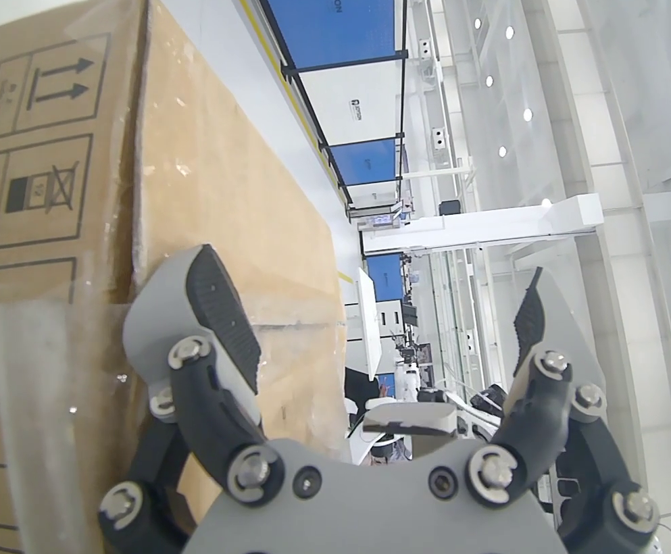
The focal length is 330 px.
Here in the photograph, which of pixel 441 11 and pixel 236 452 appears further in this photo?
pixel 441 11

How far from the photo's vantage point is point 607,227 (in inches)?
167.90

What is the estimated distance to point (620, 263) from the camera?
421.5 cm

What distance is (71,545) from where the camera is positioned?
0.084m

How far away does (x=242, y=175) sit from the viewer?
172mm

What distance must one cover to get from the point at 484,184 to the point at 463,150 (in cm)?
88.2

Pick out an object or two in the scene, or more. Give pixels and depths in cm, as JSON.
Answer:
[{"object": "box", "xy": [206, 169], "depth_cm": 13.7}]

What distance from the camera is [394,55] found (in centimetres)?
267.7

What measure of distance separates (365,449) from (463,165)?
6275 millimetres

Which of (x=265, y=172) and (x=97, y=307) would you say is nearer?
(x=97, y=307)

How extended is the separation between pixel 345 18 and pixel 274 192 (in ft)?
9.384

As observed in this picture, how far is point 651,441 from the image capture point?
4025 millimetres

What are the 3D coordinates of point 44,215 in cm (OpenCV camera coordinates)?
(-8.4, -1.8, 9.9)

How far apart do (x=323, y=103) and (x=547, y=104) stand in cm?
431.1

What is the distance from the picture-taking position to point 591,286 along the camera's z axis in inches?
193.61

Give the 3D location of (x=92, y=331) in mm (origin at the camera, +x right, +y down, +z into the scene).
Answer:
(-64, 14, 92)

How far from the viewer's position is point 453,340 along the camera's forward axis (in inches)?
278.11

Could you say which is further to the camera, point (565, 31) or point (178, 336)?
point (565, 31)
